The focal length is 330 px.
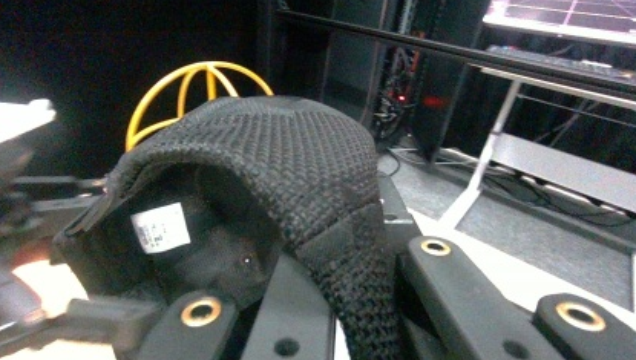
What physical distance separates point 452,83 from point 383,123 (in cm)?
47.5

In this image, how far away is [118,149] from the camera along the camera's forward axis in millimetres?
1203

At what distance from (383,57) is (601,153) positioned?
4.014ft

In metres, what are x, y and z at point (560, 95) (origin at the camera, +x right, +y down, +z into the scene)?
(1.209, -0.421, 1.645)

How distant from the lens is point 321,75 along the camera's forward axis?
1.518 metres

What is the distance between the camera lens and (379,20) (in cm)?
137.7

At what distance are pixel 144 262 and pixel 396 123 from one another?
81.00 inches

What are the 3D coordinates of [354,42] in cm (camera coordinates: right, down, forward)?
(16.2, -60.8, 146.4)

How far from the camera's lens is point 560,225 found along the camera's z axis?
167.3cm

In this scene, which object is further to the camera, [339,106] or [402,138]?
[402,138]

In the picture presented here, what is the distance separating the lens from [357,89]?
1.573 m

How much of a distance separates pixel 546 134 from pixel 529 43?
481mm

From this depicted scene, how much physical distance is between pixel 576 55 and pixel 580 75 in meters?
0.723

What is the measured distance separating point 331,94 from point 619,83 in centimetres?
109.9

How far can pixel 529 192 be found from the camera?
189.0 cm

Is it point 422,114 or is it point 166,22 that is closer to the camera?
point 166,22

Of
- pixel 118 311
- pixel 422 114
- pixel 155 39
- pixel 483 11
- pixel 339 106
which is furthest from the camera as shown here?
pixel 422 114

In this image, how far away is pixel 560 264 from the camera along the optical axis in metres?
1.428

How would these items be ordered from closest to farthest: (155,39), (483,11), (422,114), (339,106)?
(155,39), (483,11), (339,106), (422,114)

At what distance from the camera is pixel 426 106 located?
1.955 m

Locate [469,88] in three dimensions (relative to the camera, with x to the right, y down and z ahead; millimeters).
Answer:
(929, -563, 2026)

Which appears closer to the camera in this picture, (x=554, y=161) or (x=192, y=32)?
(x=192, y=32)

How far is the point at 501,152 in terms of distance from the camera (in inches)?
63.15
